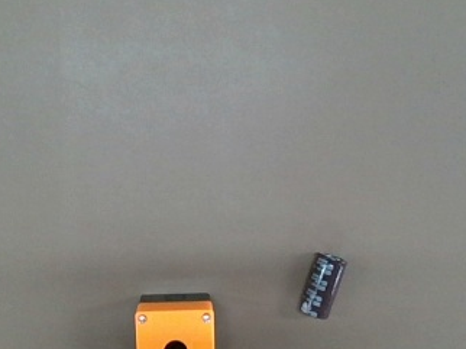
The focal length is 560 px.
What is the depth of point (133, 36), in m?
0.533
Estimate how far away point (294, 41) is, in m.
0.537
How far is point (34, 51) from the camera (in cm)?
53.4
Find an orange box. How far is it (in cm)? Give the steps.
Location: (174, 325)
Opposite edges: (136, 343), (214, 343)
Apparent size = 214 − 136 = 78 px
Physical size ≈ 7.2 cm
Distance from the camera = focal length × physical size ÷ apparent size = 560 × 7.2 ÷ 78 = 51.7 cm
